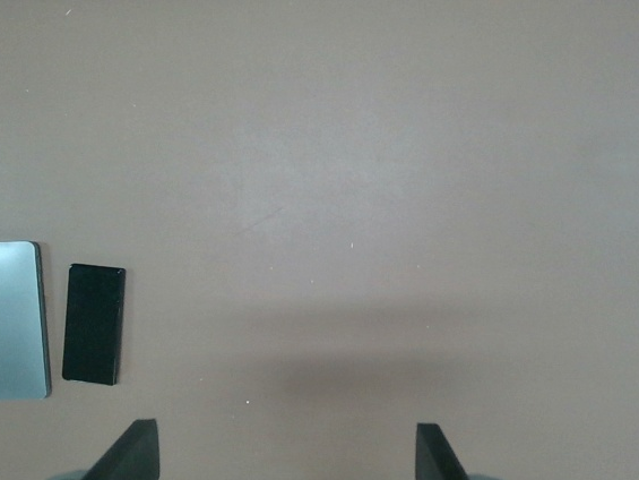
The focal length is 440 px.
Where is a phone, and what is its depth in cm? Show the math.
Location: (94, 324)
Edge pixels: (90, 381), (98, 266)
Apparent size = √((98 - 90)² + (381 - 266)²) = 115 px
Actual size ≈ 15.4 cm
Depth = focal length · actual size / apparent size = 440 · 15.4 / 115 = 58.9 cm
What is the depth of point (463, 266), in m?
0.564
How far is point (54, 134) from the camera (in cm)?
56.0
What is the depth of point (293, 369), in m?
0.582
